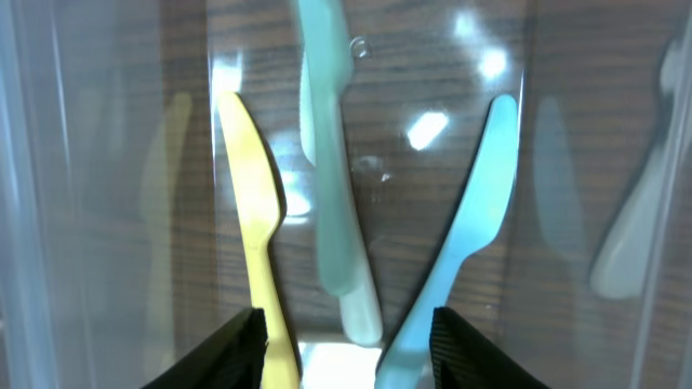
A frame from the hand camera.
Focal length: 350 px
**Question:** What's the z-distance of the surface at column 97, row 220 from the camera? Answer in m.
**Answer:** 0.206 m

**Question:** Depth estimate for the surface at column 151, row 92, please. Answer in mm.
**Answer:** 190 mm

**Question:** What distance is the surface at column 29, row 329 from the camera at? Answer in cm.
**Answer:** 22.2 cm

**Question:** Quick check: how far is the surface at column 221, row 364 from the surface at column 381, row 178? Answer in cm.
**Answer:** 13.4 cm

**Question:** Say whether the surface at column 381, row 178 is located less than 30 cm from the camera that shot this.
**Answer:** yes

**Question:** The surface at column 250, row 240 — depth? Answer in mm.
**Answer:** 192 mm

